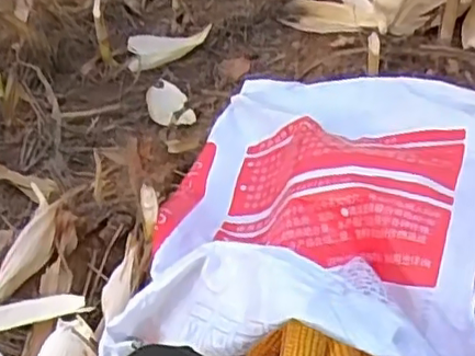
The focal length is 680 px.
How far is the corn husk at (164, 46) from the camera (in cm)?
175.3
